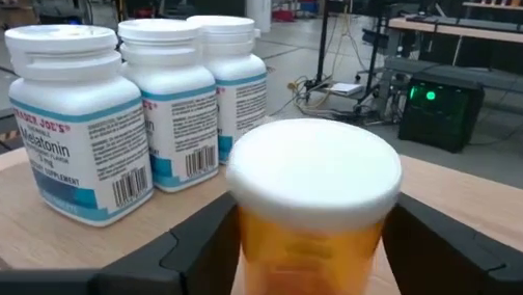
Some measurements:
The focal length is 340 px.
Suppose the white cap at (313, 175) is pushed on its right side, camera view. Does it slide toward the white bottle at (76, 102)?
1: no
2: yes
2: yes
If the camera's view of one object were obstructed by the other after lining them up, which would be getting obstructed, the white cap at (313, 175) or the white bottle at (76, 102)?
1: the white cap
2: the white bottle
2: the white bottle
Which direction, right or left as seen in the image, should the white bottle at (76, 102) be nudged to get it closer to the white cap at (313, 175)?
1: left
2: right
2: right
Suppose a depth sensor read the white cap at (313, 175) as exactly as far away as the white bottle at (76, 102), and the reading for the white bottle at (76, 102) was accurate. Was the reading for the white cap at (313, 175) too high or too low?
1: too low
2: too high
2: too high
